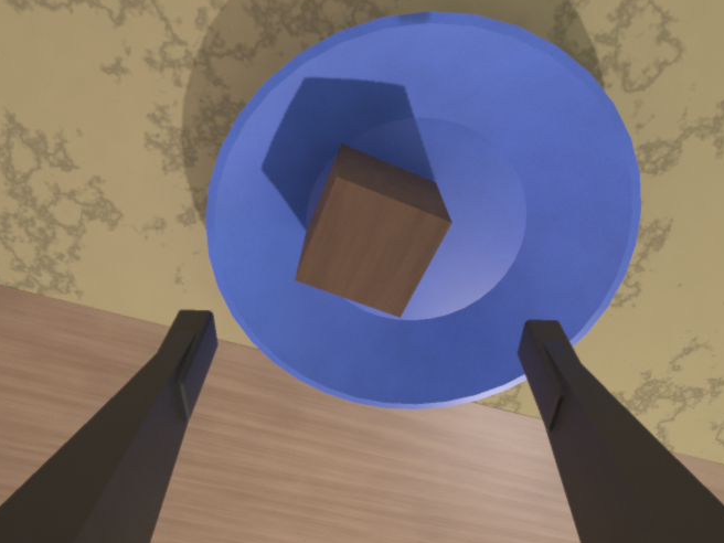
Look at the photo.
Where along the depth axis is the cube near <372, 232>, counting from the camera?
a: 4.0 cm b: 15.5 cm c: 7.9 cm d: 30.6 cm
b

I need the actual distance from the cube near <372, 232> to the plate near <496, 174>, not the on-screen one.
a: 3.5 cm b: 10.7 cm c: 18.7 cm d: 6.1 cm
d

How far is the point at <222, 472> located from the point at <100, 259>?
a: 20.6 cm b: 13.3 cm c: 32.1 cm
b

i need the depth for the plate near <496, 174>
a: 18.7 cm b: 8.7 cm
a

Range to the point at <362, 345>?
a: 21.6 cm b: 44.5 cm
a

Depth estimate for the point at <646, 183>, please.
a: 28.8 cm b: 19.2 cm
b

